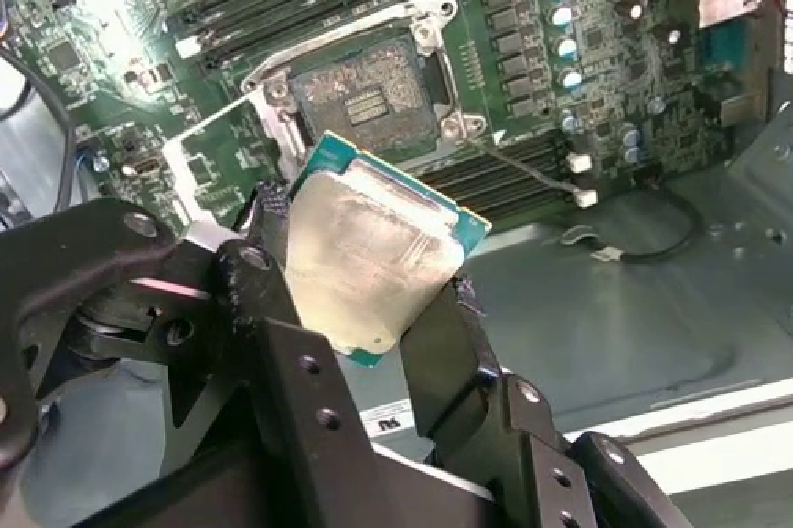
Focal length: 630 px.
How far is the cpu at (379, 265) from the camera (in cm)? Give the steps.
True size ≈ 4.1 cm
Endpoints: (286, 211), (431, 296)
Size in pixels = √((431 - 286)² + (296 - 211)²) = 168 px
Distance = focal length · true size / size in pixels = 630 · 4.1 / 168 = 15.4 cm
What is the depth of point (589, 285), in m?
0.285
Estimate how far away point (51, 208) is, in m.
0.345
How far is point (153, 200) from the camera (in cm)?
32.8
